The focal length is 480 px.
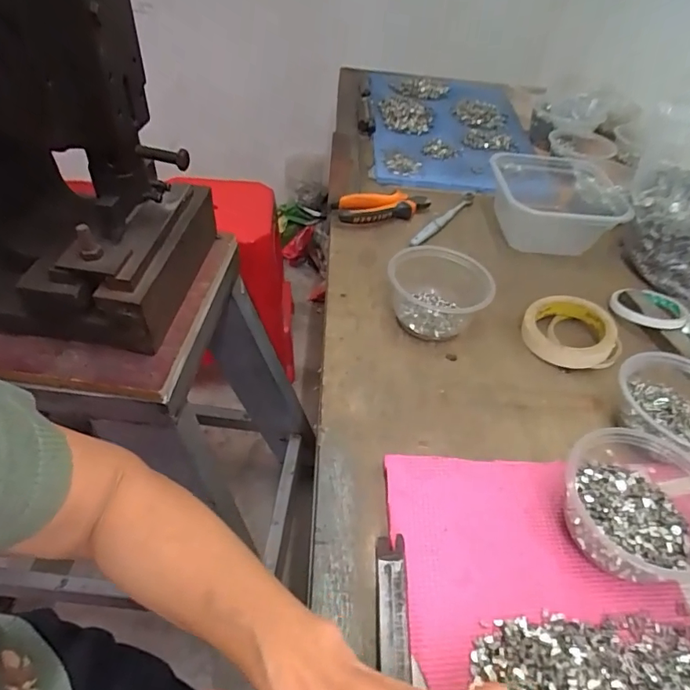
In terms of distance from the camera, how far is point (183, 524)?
12.81 inches

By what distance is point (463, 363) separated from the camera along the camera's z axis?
519 mm

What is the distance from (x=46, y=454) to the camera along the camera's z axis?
283 millimetres

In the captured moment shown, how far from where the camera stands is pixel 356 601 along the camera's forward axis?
0.347m

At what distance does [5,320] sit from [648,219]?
30.16 inches

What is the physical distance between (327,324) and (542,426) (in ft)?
0.814

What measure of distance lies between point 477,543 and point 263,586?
0.561 ft

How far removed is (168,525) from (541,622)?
263 mm

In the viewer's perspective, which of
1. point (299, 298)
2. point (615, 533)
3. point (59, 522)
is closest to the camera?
point (59, 522)

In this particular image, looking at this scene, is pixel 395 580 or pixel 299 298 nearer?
pixel 395 580

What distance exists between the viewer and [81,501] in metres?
0.316

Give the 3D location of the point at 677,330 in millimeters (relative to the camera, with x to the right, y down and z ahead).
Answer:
(388, -17, 548)

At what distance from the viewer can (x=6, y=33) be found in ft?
1.189

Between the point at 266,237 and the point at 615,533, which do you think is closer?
the point at 615,533

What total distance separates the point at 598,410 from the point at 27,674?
53.5 cm

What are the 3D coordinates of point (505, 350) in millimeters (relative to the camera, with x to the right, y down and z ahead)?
(182, 7, 542)

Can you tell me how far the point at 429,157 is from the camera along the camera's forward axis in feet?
2.752

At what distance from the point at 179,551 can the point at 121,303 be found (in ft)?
0.910

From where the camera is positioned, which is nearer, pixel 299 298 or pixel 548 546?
pixel 548 546

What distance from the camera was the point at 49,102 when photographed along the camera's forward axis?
40.5cm

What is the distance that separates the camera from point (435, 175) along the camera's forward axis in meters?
0.789

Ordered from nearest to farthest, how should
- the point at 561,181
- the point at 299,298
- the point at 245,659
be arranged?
the point at 245,659
the point at 561,181
the point at 299,298

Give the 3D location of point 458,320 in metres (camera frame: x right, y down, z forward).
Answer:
(0.129, -0.028, 0.546)
